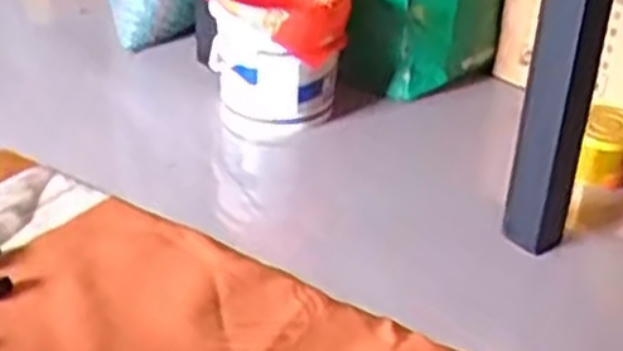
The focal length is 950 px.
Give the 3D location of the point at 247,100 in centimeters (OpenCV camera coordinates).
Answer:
(-12.4, -14.6, 185.6)

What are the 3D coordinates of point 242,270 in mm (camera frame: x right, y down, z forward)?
(-48, 67, 666)

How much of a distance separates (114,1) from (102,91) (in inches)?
9.01

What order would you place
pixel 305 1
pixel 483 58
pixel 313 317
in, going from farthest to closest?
pixel 483 58, pixel 305 1, pixel 313 317

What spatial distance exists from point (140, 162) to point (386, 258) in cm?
58.2

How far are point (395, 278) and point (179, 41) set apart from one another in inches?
26.75

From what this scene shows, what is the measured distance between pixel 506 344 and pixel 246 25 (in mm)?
810

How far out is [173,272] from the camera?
661 millimetres

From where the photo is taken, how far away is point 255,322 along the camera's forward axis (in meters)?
0.628

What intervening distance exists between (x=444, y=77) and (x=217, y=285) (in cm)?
134.5

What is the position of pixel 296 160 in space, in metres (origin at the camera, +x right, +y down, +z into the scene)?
(-0.029, -0.029, 1.919)

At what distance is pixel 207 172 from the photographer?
6.634 ft

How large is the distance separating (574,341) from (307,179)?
24.39 inches

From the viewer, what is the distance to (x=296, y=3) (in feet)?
5.997

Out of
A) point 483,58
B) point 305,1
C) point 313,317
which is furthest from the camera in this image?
point 483,58

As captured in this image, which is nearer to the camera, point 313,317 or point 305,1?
point 313,317

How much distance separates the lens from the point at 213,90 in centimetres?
193.3

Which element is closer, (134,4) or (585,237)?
(585,237)

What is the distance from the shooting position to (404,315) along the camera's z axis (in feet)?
6.456

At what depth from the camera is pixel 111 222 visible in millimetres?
710

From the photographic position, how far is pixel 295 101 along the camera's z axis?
184.0 cm

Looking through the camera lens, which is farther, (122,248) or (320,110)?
(320,110)

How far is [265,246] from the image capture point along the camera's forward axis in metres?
2.043
